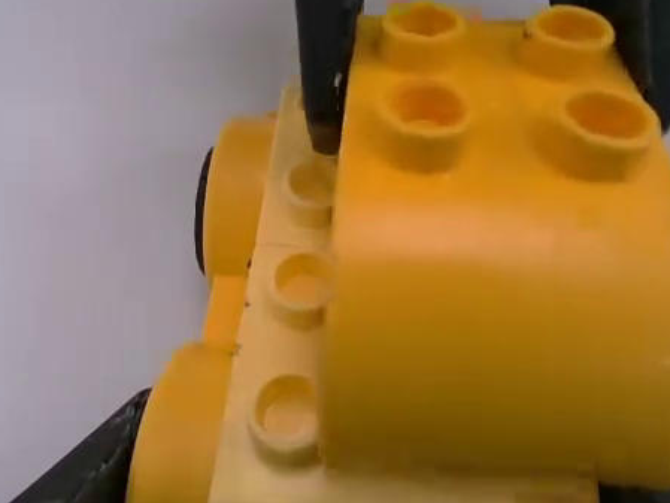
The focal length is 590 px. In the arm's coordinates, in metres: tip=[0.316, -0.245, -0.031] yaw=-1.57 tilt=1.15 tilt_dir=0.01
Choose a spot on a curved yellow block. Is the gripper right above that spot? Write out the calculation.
Curved yellow block: pixel (515, 311)
Spot straight below the gripper: (330, 423)
Gap right in the picture ≈ 0.017 m
Gap up in the picture ≈ -0.009 m, ignoring height (the point only appears above the landing spot because of the viewpoint)
Picture right, in the arm's axes = (cos(yaw), sin(yaw)) = (cos(-1.57), sin(-1.57)) = (0.001, -1.000)
Picture up, in the arm's axes = (-sin(yaw), cos(yaw)) = (1.000, 0.001)
Move = gap right × picture right + gap up × picture up = 0.017 × (0.001, -1.000) + (-0.009) × (1.000, 0.001) = (-0.009, -0.017) m
Target = tip + move = (0.316, -0.245) + (-0.009, -0.017) = (0.307, -0.262) m
Length of the move = √((-0.009)² + (-0.017)²) = 0.019 m
Lined up (within 0.02 m)? 0.019 < 0.02, so yes
